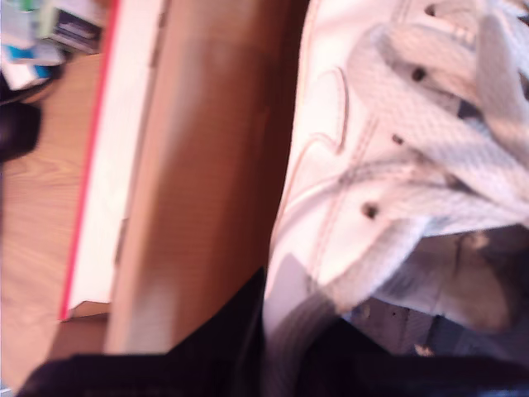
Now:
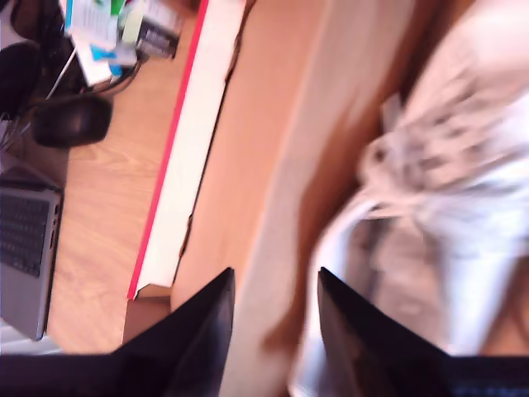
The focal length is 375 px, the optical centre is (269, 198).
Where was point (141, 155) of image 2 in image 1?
[73, 161]
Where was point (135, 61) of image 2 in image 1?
[58, 59]
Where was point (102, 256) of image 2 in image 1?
[40, 276]
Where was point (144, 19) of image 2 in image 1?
[61, 12]
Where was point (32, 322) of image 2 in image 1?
out of view
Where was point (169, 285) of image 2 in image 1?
[107, 301]
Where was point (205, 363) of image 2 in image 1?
on the gripper
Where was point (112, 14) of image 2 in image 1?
[27, 9]
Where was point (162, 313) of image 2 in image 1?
[97, 332]
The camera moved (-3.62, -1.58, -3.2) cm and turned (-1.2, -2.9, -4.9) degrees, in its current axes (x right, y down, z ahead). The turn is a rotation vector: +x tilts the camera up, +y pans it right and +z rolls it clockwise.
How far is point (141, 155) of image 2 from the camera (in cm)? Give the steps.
Match in image 1: (73, 161)
Lens distortion: small
Corrected for the turn = (73, 161) rotated by (1.2, 2.9, 4.9) degrees = (100, 139)
Disparity in x = 100 - 141 = -41 px
Pixels from centre = 100 - 269 = -169 px
Depth = (focal length * move right - pixels from centre * move ahead) / disparity = (375 * (-3.62) - (-169) * (-3.2)) / (-41) = (-1357.5 - 540.8) / (-41) = -1898.3 / (-41) = 46.3 cm
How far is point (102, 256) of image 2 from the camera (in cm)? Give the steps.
Match in image 1: (40, 276)
Lens distortion: small
Corrected for the turn = (40, 276) rotated by (1.2, 2.9, 4.9) degrees = (61, 247)
Disparity in x = 61 - 102 = -41 px
Pixels from centre = 61 - 269 = -208 px
Depth = (focal length * move right - pixels from centre * move ahead) / disparity = (375 * (-3.62) - (-208) * (-3.2)) / (-41) = (-1357.5 - 665.6) / (-41) = -2023.1 / (-41) = 49.3 cm
